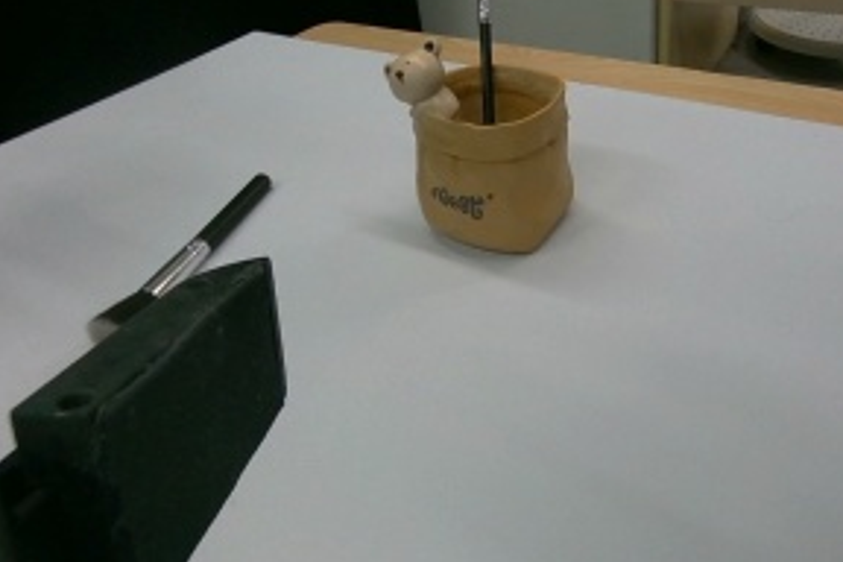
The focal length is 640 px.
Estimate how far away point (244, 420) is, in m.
0.079
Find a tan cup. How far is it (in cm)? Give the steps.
Location: (493, 168)
Endpoints: (415, 162), (567, 155)
Apparent size = sqrt((567 - 415)^2 + (162 - 155)^2) = 152 px
True size ≈ 7.8 cm
Depth = focal length * true size / apparent size = 640 * 7.8 / 152 = 32.8 cm
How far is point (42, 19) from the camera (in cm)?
103.1
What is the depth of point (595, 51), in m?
1.646
